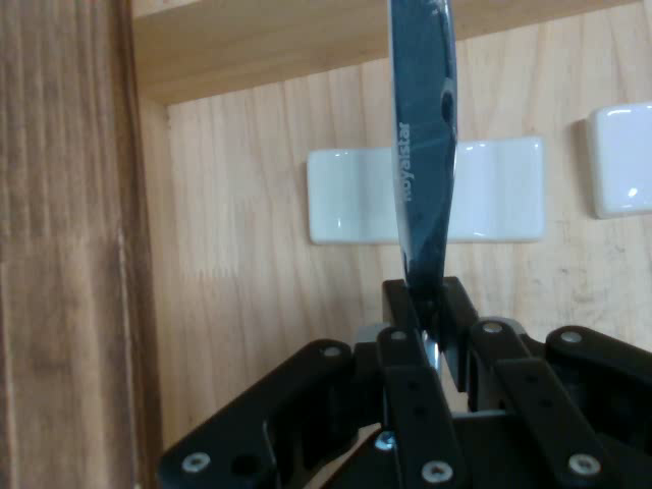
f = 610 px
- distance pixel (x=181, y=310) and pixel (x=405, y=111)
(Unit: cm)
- Somewhere around 17.9 centimeters.
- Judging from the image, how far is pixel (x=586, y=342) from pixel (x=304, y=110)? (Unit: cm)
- It's about 18.5 centimeters.
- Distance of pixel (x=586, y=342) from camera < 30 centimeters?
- yes
